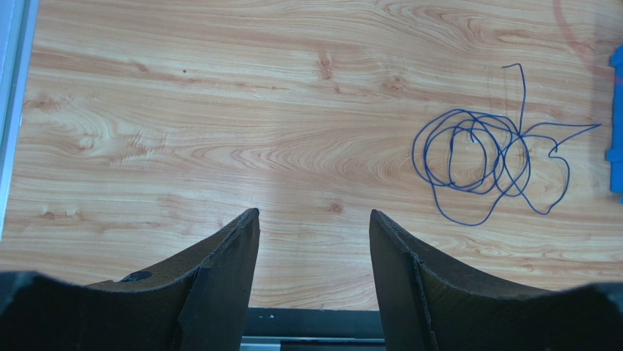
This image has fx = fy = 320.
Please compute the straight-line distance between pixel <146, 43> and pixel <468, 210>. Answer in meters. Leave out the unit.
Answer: 0.432
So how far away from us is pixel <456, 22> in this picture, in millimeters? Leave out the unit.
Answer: 413
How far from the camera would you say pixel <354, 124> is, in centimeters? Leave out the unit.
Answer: 38.2
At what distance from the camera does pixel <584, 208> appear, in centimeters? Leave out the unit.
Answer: 41.5
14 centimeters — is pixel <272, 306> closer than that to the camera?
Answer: No
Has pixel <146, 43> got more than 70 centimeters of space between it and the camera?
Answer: No
